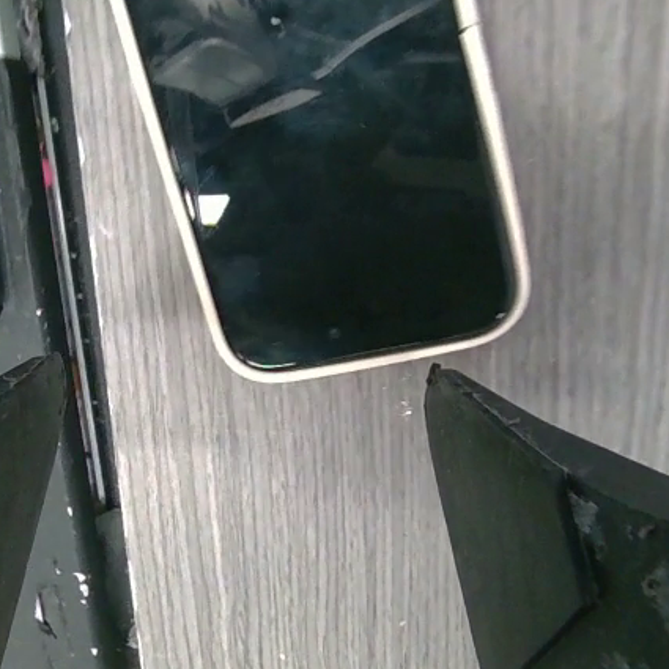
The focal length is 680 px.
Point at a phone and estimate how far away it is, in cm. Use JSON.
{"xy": [303, 46], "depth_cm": 15.0}
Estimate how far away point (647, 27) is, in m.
0.143
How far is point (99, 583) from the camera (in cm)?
21.5
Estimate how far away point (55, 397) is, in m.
0.146
